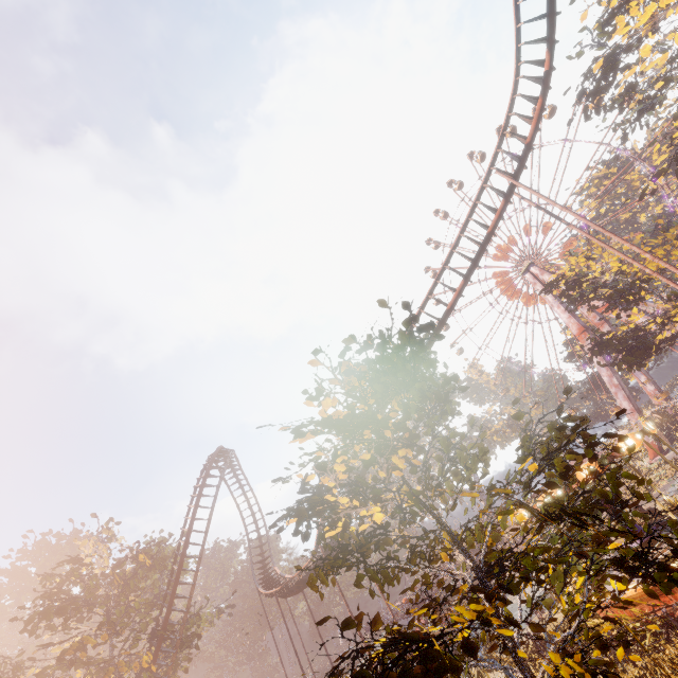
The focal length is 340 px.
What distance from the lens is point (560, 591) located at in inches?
218

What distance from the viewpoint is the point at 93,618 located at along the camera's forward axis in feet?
201

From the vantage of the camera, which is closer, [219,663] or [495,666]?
[495,666]

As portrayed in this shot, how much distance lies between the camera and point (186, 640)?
26.9 metres

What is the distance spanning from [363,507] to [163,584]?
3749 centimetres

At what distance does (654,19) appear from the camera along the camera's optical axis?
25.2 m

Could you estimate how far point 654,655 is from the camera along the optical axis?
35.6 feet

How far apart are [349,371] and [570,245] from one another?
180 ft

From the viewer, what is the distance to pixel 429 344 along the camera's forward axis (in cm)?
1878

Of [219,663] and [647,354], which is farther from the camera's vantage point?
[219,663]

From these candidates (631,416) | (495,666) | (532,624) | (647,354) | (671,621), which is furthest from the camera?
(631,416)

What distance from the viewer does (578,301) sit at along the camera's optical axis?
3431 centimetres

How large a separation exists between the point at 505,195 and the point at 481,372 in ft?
167

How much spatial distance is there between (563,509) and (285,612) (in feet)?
290

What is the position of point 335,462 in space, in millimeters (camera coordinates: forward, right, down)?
(5203, -57, 1894)

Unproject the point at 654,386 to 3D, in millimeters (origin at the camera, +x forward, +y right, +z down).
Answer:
(44812, 41662, 6232)

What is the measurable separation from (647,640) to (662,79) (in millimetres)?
39340

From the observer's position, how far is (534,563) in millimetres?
3316

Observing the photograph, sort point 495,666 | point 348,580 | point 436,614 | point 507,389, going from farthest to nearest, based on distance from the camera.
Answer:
point 348,580 → point 507,389 → point 495,666 → point 436,614

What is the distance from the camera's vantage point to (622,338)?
1219 inches

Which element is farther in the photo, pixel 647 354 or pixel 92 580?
pixel 647 354

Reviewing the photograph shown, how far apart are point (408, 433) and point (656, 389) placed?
188 feet

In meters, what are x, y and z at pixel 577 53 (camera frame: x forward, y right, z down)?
(28.31, 19.95, -23.84)
